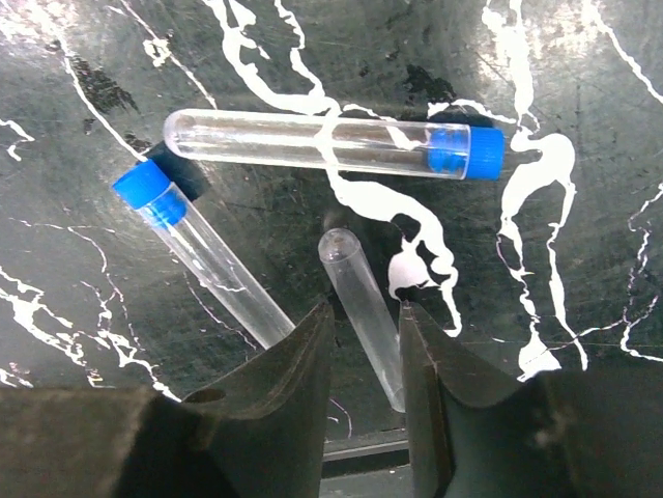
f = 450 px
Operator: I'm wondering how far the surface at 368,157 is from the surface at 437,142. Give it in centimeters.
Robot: 1.8
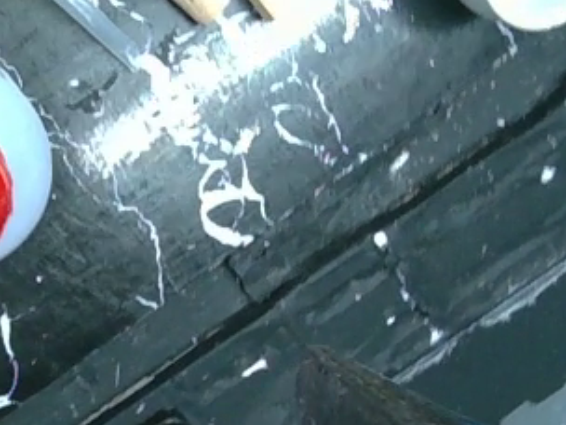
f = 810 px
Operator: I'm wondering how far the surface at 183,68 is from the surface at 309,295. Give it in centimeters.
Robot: 11.4
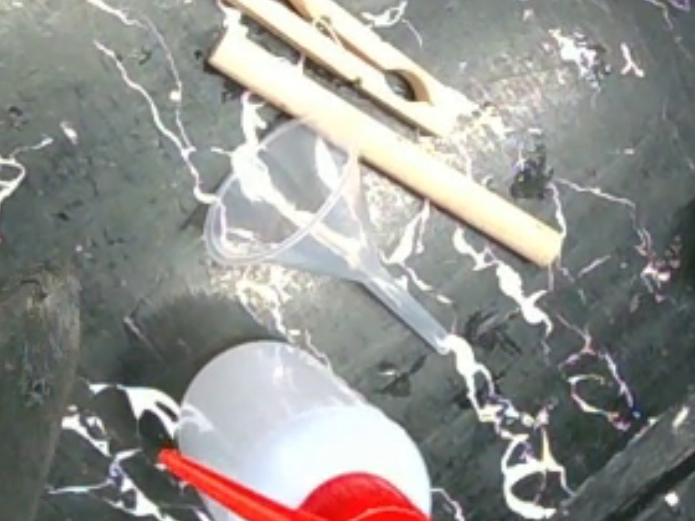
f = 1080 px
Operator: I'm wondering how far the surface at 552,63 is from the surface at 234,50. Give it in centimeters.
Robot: 12.9
